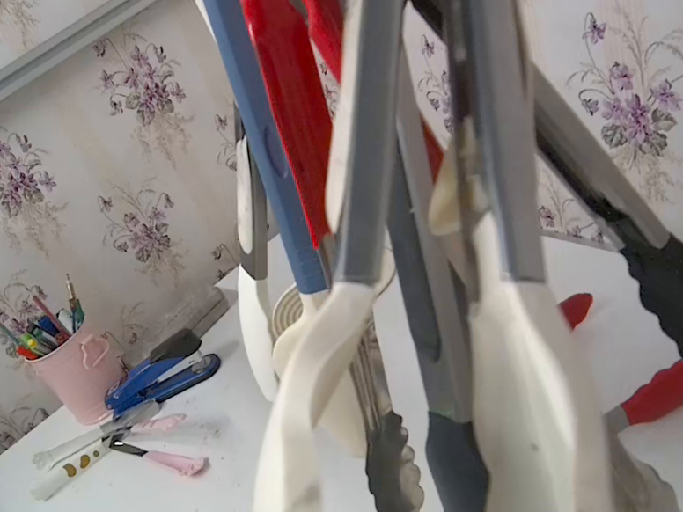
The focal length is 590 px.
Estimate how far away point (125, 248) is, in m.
0.92
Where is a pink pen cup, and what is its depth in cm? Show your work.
Pixel: (82, 369)
Edge pixels: (58, 397), (114, 345)
Size in pixels = sqrt((114 - 58)**2 + (397 - 345)**2) = 76 px
Real size ~ 9.4 cm
Depth = focal length * real size / size in pixels = 590 * 9.4 / 76 = 73.0 cm
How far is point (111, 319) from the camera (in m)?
0.94
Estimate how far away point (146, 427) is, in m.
0.73
